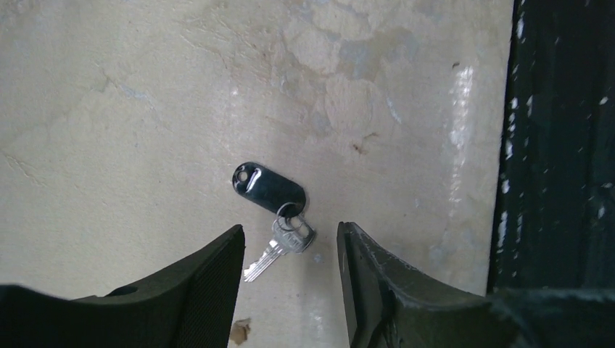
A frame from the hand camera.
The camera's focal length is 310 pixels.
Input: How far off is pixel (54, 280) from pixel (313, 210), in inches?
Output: 7.3 in
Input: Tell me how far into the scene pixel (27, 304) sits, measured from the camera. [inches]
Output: 1.5 in
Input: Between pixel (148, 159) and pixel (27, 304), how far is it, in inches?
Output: 7.2 in
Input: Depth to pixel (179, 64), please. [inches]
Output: 8.0 in
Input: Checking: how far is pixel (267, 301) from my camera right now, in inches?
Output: 7.5 in
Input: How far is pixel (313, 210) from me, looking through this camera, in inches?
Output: 7.4 in
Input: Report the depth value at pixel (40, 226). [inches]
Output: 8.4 in
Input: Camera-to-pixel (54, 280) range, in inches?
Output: 8.3 in
